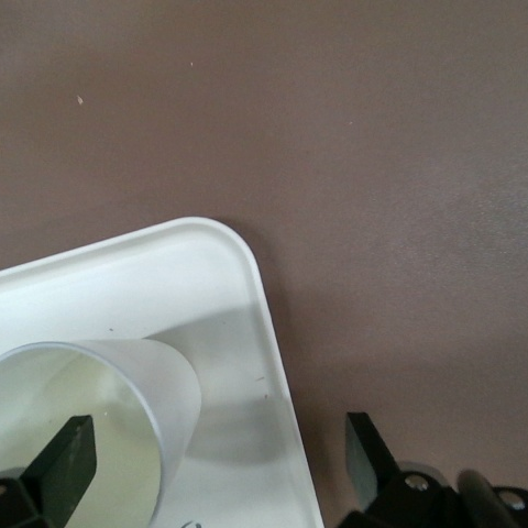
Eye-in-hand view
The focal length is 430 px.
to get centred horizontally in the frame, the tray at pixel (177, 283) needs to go right.
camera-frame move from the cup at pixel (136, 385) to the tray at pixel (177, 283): 0.00 m to the right, 0.03 m up and 0.08 m forward
